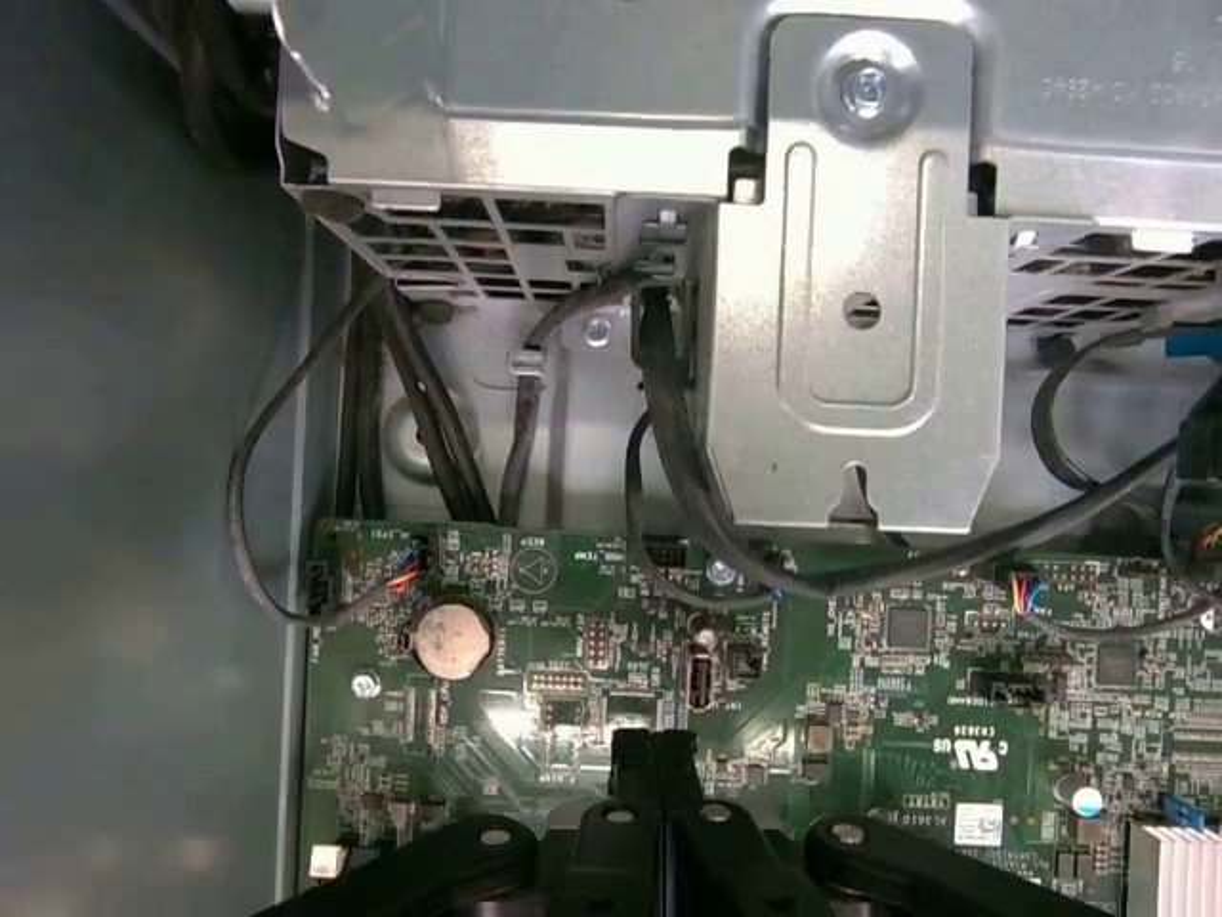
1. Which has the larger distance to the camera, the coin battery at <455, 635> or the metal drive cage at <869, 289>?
That would be the coin battery.
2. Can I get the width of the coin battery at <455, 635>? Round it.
Roughly 2 cm.
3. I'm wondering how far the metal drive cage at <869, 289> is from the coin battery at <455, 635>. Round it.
It's about 13 cm.
